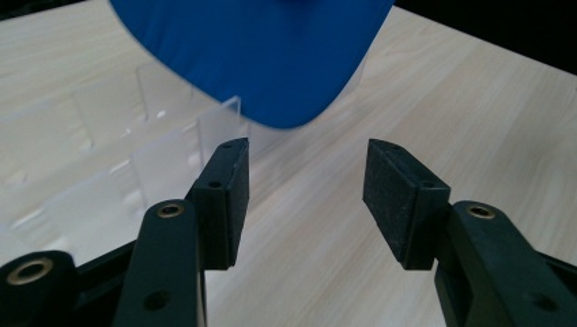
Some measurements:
[request] Give me the range from the camera to pixel (392,296). I need it in inches.
[reply] 7.0 inches.
[request] Work out how far pixel (555,235) is from the camera's viewpoint. I need it in inches.
[reply] 8.3 inches.
[request] Find the distance between pixel (83,207) and the camera. I need it in inches.
[reply] 5.4 inches.
[request] Quick one: pixel (139,89) or pixel (174,233), which is farther out from the camera?
[reply] Pixel (139,89).
[request] Has pixel (289,210) got more than 5 inches of space between it and the camera? Return a boolean.
[reply] True
[request] What's the depth to pixel (447,76), in inches?
[reply] 13.1 inches.
[request] What distance separates pixel (174,233) from pixel (555,235), in inches?
[reply] 10.5 inches.
